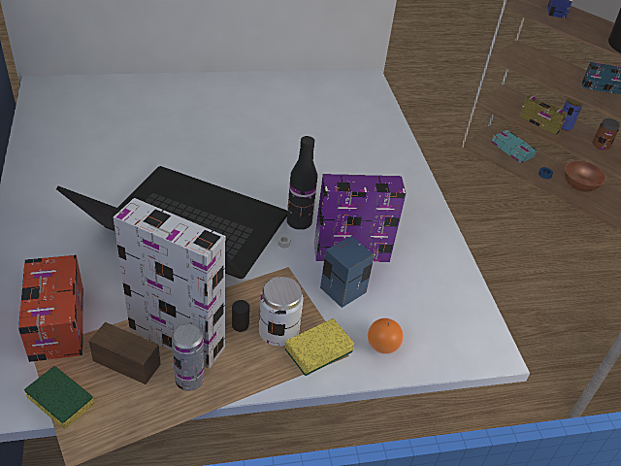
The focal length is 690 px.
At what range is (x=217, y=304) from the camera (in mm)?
1214

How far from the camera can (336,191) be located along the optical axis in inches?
54.73

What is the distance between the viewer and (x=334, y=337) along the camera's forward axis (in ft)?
4.41

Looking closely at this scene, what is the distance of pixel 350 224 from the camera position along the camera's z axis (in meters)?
1.46

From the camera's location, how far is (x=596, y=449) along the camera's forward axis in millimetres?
824

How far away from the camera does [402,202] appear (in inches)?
55.95

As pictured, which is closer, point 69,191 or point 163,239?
point 163,239

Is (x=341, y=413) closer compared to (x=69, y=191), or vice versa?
(x=69, y=191)

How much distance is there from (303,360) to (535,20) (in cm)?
179.5

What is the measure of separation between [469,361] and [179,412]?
56.3 centimetres

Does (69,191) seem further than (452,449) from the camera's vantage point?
Yes

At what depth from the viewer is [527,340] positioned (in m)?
2.27

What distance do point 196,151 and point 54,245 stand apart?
446 millimetres

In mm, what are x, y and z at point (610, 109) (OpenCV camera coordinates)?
(1093, -450, 2526)

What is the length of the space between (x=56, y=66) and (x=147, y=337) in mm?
997

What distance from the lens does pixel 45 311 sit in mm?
1239

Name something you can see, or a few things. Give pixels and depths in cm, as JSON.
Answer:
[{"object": "can", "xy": [188, 356], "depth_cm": 118.5}, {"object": "box", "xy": [359, 213], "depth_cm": 143.4}, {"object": "cylinder", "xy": [240, 316], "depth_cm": 133.2}, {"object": "block", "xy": [125, 352], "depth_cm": 123.2}]

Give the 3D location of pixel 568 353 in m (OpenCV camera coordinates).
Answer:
(0.831, 0.390, 2.240)
